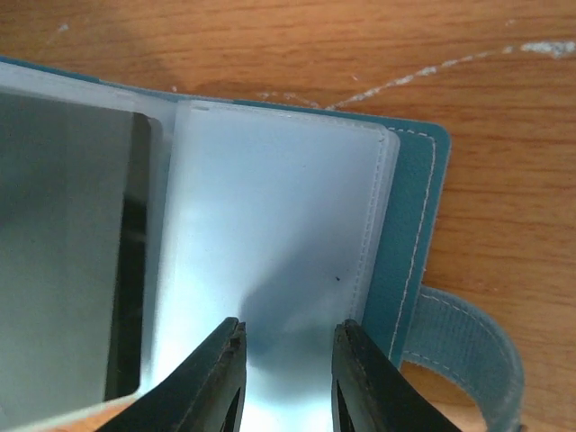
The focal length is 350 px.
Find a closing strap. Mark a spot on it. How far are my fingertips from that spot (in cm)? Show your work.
Where the fingertips would meet: pixel (293, 334), depth: about 9.6 cm
Closing strap: pixel (454, 339), depth: about 8.9 cm
Ahead = object depth - fingertip depth = 8.9 - 9.6 = -0.7 cm
Right of the fingertips: about 4.1 cm
Down from the fingertips: about -0.1 cm
Straight-line distance = sqrt(ahead^2 + right^2 + down^2) = sqrt((-0.7)^2 + 4.1^2 + (-0.1)^2) = 4.2 cm
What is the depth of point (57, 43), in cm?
11.9
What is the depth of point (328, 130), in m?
0.085
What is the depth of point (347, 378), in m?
0.074
